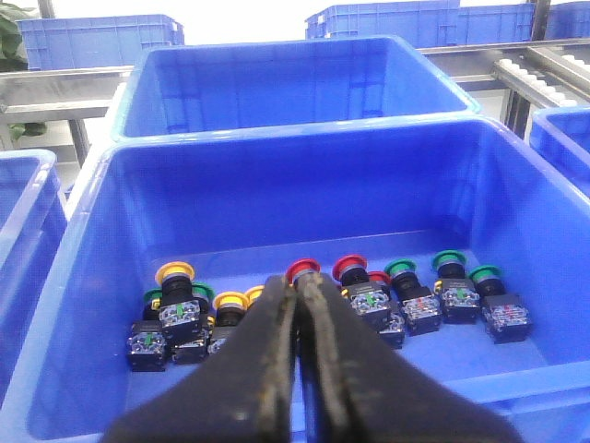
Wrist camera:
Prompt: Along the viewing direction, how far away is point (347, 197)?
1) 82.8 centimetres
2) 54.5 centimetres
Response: 2

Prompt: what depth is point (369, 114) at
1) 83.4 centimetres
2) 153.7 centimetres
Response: 1

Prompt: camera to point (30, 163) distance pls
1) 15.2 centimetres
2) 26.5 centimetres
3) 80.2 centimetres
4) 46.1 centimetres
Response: 4

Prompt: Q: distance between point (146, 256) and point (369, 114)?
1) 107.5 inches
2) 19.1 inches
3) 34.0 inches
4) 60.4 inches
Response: 2

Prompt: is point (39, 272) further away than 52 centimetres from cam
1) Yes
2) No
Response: 2

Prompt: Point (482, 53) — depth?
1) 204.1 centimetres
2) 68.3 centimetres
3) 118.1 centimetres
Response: 3

